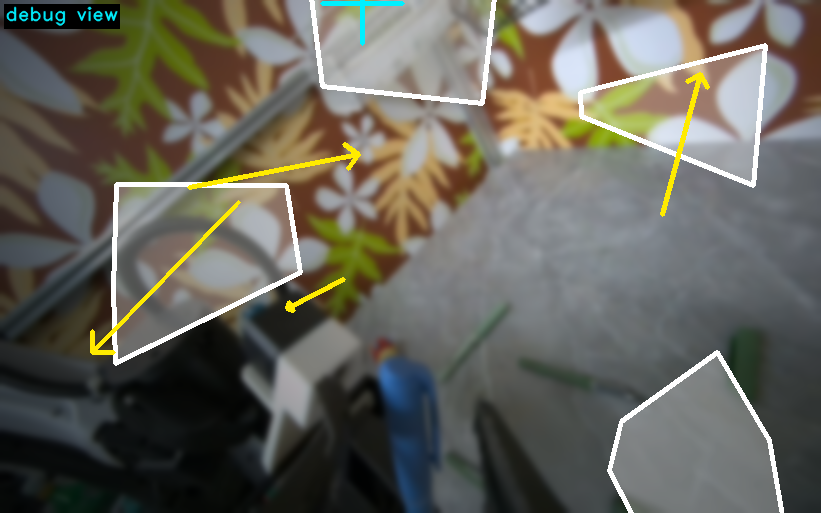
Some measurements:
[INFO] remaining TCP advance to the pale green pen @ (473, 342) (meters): 0.252
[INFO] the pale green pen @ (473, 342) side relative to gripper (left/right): right
